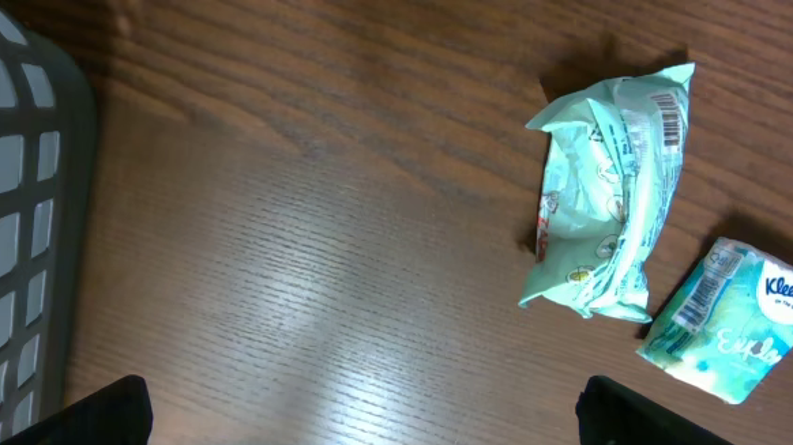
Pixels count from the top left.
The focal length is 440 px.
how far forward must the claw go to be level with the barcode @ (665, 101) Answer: 5 in
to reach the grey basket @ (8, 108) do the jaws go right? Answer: No
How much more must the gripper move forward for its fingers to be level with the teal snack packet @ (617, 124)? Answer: 5 in
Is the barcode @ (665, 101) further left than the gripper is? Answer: No
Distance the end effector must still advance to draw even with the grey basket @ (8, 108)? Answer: 4 in
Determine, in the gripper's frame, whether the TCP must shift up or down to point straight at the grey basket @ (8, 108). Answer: Up
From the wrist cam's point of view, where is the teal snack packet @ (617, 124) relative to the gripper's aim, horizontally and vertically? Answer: Right: 4 in, up: 1 in
